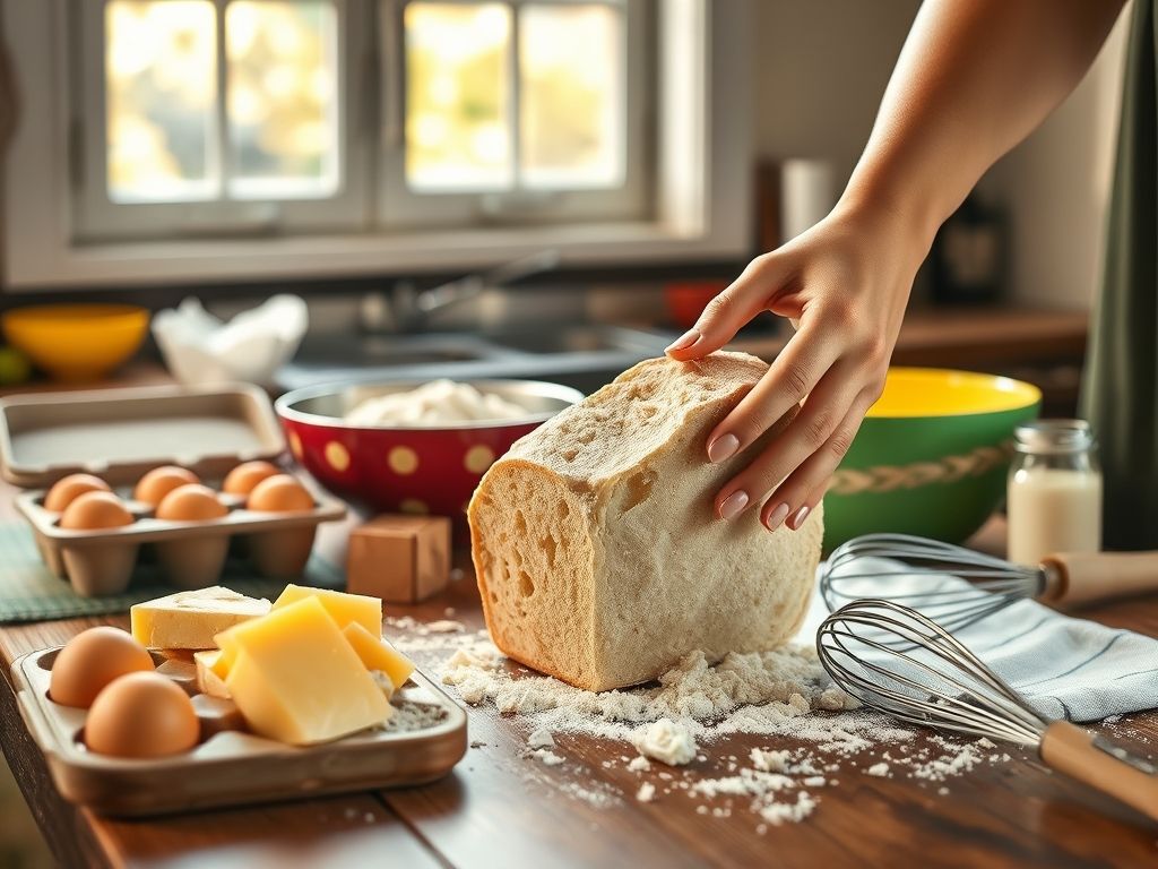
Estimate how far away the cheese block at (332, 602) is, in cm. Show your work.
Opposite edges: (281, 593), (382, 619)
Physical span ~ 6.6 cm
Apparent span = sqrt((382 - 281)**2 + (619 - 593)**2) = 104 px
Focal length ~ 1490 px
Depth = focal length * physical span / apparent span = 1490 * 6.6 / 104 = 94.6 cm
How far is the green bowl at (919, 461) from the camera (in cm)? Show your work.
Opposite edges: (824, 553), (1040, 392)
Physical span ~ 24.4 cm
Apparent span = sqrt((1040 - 824)**2 + (553 - 392)**2) = 269 px
Depth = focal length * physical span / apparent span = 1490 * 24.4 / 269 = 135.2 cm
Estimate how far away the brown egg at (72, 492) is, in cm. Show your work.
Opposite edges: (44, 507), (103, 479)
Physical span ~ 5.6 cm
Apparent span = sqrt((103 - 44)**2 + (507 - 479)**2) = 65 px
Depth = focal length * physical span / apparent span = 1490 * 5.6 / 65 = 128.4 cm
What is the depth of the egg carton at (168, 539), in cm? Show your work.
Opposite edges: (16, 506), (344, 518)
Physical span ~ 27.6 cm
Apparent span = sqrt((344 - 16)**2 + (518 - 506)**2) = 328 px
Depth = focal length * physical span / apparent span = 1490 * 27.6 / 328 = 125.4 cm
